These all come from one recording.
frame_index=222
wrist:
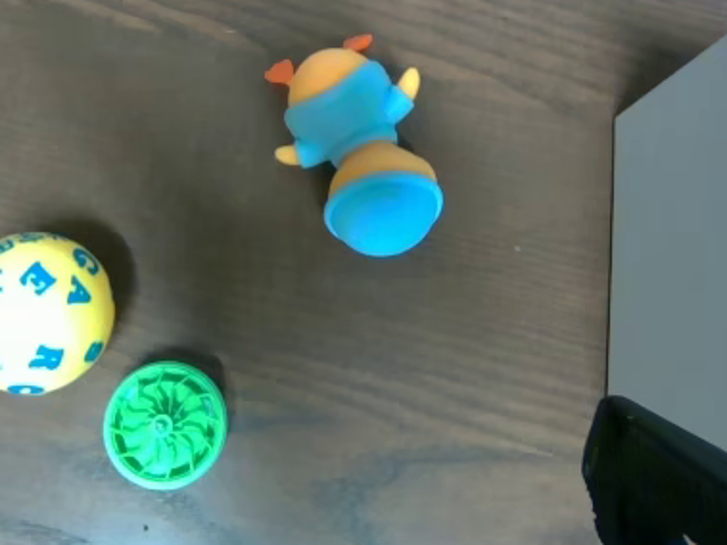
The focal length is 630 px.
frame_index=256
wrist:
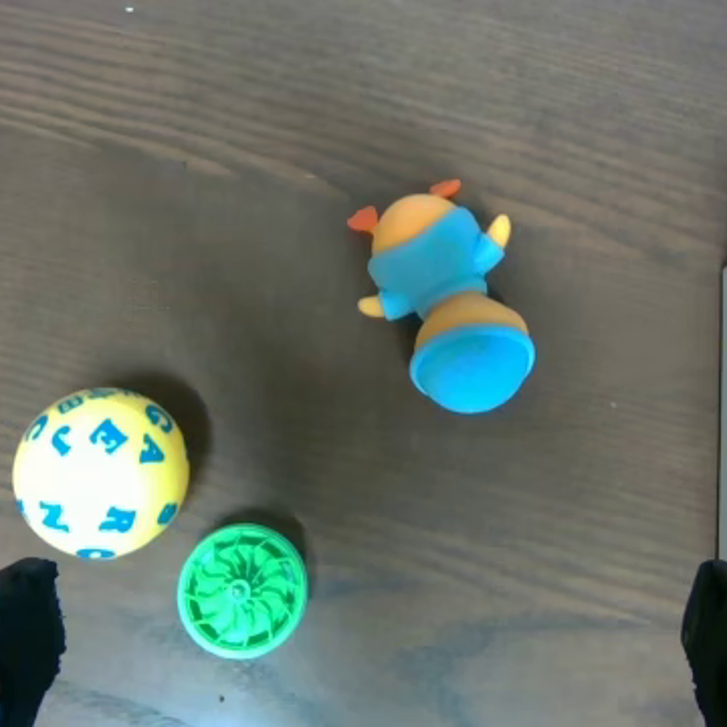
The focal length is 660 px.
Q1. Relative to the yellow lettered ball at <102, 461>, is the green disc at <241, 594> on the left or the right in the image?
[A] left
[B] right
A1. [B]

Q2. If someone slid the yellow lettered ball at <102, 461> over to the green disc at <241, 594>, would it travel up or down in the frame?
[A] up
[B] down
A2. [B]

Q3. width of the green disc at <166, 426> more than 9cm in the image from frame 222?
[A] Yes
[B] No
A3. [B]

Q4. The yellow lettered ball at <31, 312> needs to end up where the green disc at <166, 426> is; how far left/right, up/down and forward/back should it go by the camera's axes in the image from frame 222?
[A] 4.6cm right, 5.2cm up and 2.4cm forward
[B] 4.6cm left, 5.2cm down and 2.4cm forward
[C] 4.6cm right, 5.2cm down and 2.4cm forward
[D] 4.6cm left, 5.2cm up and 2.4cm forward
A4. [C]

